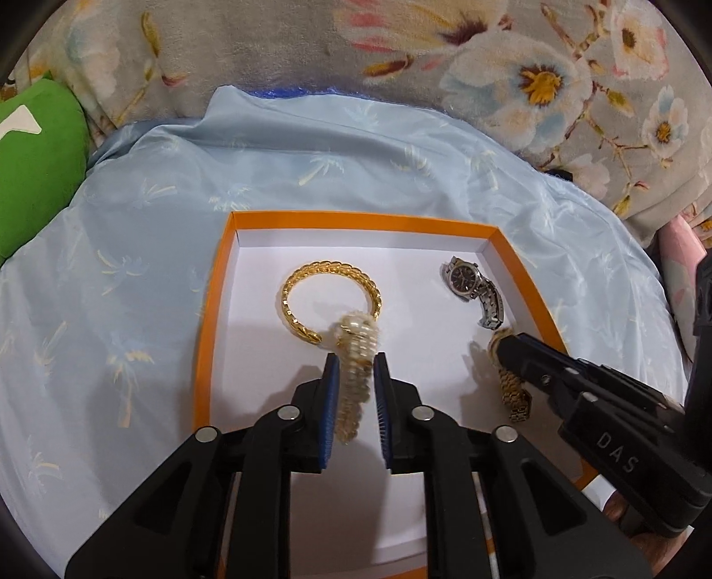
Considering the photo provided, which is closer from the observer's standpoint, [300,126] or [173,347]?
[173,347]

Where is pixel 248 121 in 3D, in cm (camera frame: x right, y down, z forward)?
(-10.4, -16.1, 21.3)

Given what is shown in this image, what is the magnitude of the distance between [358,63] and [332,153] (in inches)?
4.97

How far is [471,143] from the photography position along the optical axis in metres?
0.24

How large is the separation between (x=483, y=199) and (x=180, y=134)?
0.33m

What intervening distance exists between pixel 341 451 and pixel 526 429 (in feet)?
0.38

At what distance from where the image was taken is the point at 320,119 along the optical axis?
22.8 centimetres

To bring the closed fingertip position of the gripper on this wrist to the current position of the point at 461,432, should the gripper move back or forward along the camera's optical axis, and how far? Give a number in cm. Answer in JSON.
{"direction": "back", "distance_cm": 6.4}

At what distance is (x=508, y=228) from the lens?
9.42 inches

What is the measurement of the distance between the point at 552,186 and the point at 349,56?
32.5cm

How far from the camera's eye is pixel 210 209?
0.20 m

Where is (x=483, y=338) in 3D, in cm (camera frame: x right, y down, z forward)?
(8.7, 3.4, 17.0)

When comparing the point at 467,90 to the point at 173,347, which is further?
the point at 467,90

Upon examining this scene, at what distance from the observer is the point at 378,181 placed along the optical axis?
233mm

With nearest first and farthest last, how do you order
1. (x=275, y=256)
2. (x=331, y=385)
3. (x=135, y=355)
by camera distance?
(x=331, y=385)
(x=135, y=355)
(x=275, y=256)

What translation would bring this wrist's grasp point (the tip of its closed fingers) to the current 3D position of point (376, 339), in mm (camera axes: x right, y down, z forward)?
(10, -10, 6)

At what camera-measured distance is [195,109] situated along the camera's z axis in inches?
9.55

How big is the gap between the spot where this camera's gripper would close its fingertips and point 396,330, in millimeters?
42

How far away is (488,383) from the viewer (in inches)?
5.89

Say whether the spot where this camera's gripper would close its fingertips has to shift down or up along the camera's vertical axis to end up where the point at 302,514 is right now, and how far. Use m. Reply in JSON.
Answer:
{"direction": "down", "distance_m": 0.067}

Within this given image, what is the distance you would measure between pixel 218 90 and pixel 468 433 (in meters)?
0.35

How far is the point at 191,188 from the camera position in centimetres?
20.4

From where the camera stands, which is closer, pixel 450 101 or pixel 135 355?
pixel 135 355

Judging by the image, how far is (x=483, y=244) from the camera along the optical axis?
212 millimetres

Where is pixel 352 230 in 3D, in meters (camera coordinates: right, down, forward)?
(-0.002, -0.040, 0.185)

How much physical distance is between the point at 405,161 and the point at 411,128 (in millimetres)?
54

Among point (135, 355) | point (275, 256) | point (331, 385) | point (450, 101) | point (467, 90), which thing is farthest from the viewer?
point (450, 101)
